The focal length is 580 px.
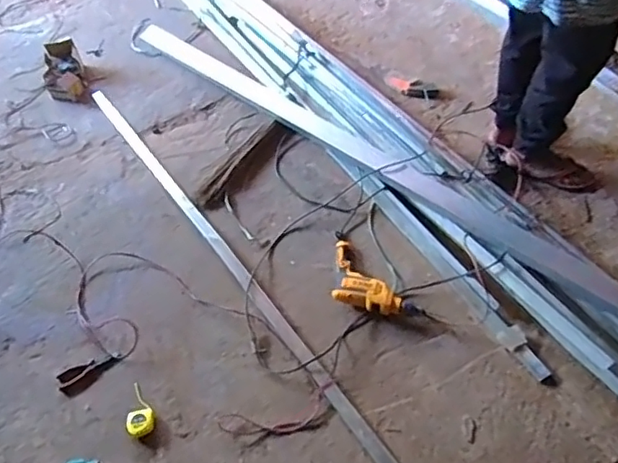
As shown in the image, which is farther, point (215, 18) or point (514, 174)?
point (215, 18)

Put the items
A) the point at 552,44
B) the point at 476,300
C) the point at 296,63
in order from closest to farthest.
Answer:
the point at 552,44, the point at 476,300, the point at 296,63

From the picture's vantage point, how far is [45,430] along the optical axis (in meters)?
1.442

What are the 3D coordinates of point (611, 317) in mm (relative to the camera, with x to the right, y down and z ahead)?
(737, 206, 1508)

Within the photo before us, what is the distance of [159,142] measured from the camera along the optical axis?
2.002 meters

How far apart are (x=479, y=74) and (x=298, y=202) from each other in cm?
85.5

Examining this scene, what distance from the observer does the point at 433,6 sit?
2274 millimetres

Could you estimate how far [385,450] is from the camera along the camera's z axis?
1403mm

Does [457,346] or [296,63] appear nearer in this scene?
[457,346]

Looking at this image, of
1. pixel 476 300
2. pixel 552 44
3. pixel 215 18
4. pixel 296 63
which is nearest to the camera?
pixel 552 44

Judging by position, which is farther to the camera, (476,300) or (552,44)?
(476,300)

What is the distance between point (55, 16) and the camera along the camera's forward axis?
2435 mm

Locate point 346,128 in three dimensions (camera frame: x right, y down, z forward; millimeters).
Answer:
(119, -345, 1907)

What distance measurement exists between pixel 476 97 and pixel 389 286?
87.8cm

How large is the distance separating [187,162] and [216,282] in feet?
1.664

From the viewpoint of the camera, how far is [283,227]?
177.0cm

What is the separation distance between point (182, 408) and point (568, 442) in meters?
0.907

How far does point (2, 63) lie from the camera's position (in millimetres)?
2282

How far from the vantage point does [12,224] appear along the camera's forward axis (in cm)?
180.3

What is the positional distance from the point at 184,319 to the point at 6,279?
0.585 m

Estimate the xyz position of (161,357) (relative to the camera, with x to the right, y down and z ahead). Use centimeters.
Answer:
(-39.6, 33.2, 153.1)

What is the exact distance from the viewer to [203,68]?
7.071 feet

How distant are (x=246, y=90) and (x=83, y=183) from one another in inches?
26.47
